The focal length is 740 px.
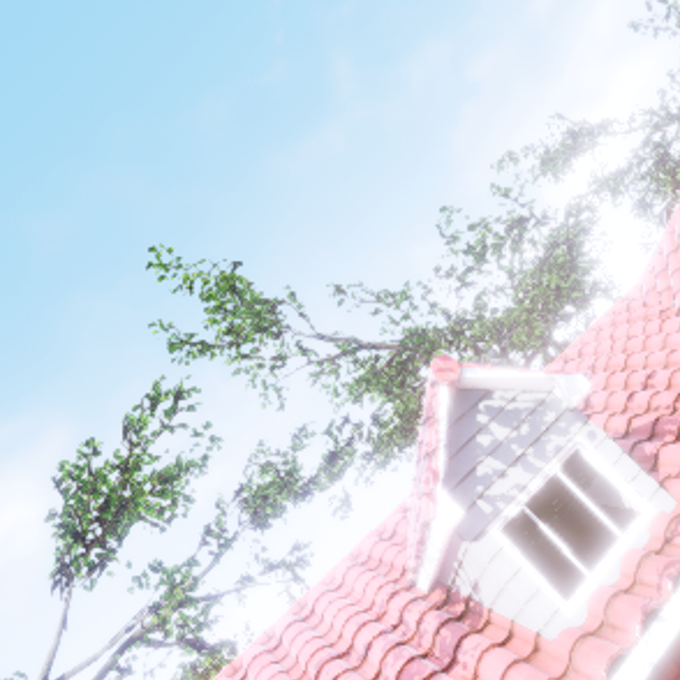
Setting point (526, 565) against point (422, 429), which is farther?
point (422, 429)

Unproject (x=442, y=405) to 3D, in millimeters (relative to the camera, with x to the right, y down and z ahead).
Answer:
(1150, 655, 8081)

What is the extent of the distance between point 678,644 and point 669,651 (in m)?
0.12

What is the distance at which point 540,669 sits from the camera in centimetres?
726

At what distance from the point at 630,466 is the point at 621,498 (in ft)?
2.46

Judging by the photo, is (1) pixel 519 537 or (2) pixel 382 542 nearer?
(1) pixel 519 537

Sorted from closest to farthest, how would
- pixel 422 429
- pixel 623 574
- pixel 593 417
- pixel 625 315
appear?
pixel 623 574 → pixel 422 429 → pixel 593 417 → pixel 625 315

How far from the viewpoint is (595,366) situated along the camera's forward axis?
1235cm

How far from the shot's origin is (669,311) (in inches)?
478

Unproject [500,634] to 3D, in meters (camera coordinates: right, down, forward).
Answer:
(1.73, 2.94, 8.14)

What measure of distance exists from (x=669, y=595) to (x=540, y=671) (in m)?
1.35

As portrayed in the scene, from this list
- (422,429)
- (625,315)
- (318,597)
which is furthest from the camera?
(625,315)

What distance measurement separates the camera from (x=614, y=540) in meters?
17.1

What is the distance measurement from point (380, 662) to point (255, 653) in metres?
3.07

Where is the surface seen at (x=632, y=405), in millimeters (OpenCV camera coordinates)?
(4167, 926, 10255)

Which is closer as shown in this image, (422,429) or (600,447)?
(600,447)

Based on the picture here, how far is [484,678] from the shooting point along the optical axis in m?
7.74

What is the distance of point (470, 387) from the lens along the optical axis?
8.47m

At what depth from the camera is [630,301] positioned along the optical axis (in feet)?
45.6

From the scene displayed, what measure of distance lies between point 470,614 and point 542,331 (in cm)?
1252

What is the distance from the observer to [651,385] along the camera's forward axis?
1043 centimetres

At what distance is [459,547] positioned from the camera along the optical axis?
8054 millimetres

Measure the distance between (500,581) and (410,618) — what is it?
86.2 inches
